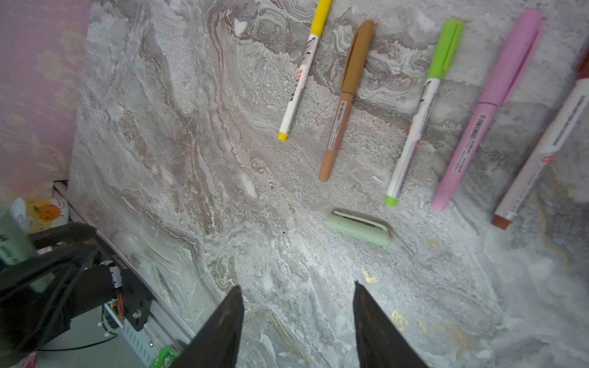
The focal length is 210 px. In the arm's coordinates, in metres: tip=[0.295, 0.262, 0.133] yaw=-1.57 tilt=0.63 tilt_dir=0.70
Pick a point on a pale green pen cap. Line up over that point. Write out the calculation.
Pale green pen cap: at (367, 230)
Spot straight below the gripper: (344, 236)
Offset right in the picture ≈ 0.021 m
Offset up in the picture ≈ 0.008 m
Picture right, in the arm's axes = (cos(yaw), sin(yaw)) = (cos(-1.57), sin(-1.57)) = (0.001, -1.000)
Picture up, in the arm's axes = (-sin(yaw), cos(yaw)) = (1.000, 0.001)
Move = offset right × picture right + offset up × picture up = 0.021 × (0.001, -1.000) + 0.008 × (1.000, 0.001) = (0.008, -0.021) m
Goal = tip + move = (0.295, 0.262) + (0.008, -0.021) = (0.303, 0.241) m
Distance to move = √(0.008² + (-0.021)²) = 0.022 m
Already lined up (within 0.02 m)? 0.022 ≥ 0.02, so no
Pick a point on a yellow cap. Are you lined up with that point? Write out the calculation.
Yellow cap: at (320, 23)
Spot straight below the gripper: (344, 236)
Offset right in the picture ≈ -0.021 m
Offset up in the picture ≈ 0.191 m
Picture right, in the arm's axes = (cos(yaw), sin(yaw)) = (cos(-1.57), sin(-1.57)) = (0.001, -1.000)
Picture up, in the arm's axes = (-sin(yaw), cos(yaw)) = (1.000, 0.001)
Move = offset right × picture right + offset up × picture up = -0.021 × (0.001, -1.000) + 0.191 × (1.000, 0.001) = (0.191, 0.021) m
Goal = tip + move = (0.295, 0.262) + (0.191, 0.021) = (0.486, 0.283) m
Distance to move = √(0.191² + 0.021²) = 0.192 m
Lined up (within 0.02 m)? 0.192 ≥ 0.02, so no
